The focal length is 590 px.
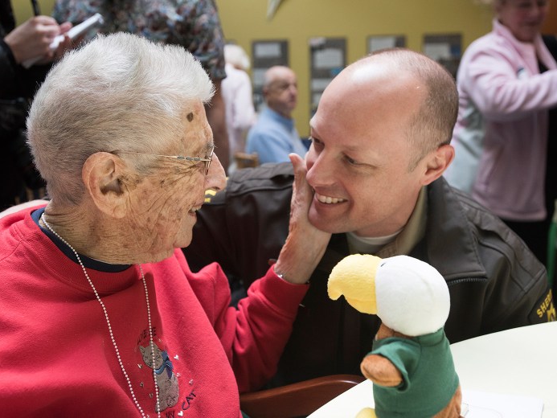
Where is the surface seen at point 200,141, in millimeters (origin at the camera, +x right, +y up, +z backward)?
(-160, 139, -1203)

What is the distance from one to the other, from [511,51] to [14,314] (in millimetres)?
2457

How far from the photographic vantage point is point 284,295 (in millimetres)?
1559

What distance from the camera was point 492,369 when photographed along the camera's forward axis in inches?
51.3

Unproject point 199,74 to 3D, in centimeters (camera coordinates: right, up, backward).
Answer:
(-16, 28, -122)

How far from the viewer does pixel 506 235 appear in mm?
1634

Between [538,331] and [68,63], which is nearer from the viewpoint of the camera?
[68,63]

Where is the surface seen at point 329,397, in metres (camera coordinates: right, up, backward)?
(0.13, -0.48, -1.50)

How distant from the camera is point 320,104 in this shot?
154cm

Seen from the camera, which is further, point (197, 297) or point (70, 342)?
point (197, 297)

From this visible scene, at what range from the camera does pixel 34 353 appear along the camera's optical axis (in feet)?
3.32

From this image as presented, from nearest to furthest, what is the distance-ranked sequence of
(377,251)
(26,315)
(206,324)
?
(26,315)
(206,324)
(377,251)

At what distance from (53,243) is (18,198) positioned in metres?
0.85

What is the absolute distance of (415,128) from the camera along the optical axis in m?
1.48

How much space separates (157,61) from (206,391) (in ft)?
2.38

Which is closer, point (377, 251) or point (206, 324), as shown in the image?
point (206, 324)

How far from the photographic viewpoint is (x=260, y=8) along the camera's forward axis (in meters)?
6.44

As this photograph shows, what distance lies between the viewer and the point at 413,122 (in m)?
1.47

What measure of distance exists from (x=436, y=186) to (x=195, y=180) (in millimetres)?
776

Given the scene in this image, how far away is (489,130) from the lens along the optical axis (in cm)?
281

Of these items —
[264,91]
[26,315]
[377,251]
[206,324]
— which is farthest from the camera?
[264,91]

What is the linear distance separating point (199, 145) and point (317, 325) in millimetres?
723

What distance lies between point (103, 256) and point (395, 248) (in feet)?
2.65
